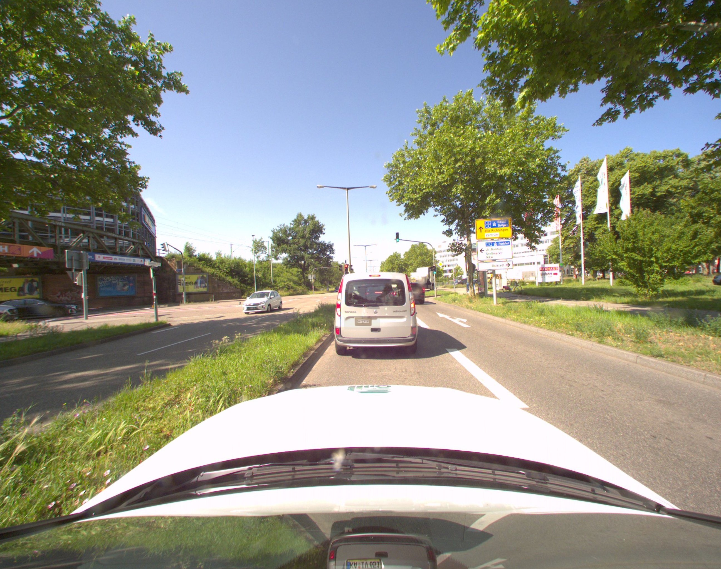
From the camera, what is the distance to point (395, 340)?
5.37m

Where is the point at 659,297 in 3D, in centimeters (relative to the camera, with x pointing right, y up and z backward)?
(1631, -79, -1497)

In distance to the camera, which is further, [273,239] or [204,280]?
[273,239]

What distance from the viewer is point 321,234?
7319 centimetres

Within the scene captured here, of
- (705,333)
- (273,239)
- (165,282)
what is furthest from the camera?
(273,239)

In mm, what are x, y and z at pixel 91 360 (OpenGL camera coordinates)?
(-6926, -1936, -6815)

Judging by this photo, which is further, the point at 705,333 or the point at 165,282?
the point at 165,282

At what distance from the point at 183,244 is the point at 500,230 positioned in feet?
147

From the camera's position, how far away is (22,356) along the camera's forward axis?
7.16m

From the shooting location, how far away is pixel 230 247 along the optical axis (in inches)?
2941

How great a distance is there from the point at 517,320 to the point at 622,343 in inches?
155

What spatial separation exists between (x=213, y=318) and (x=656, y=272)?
25141 mm

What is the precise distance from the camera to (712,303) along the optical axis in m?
11.7

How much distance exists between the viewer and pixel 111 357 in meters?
6.94

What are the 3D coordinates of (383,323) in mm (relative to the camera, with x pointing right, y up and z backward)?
(370, -815, -5463)

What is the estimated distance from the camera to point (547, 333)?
296 inches

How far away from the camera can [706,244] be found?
13575mm

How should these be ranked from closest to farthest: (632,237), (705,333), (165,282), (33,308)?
(705,333)
(632,237)
(33,308)
(165,282)

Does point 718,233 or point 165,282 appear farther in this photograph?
point 165,282

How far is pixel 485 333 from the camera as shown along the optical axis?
26.3 feet

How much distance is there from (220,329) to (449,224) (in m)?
16.2

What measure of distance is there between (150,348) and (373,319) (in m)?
6.87

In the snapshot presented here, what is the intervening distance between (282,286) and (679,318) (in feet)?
159
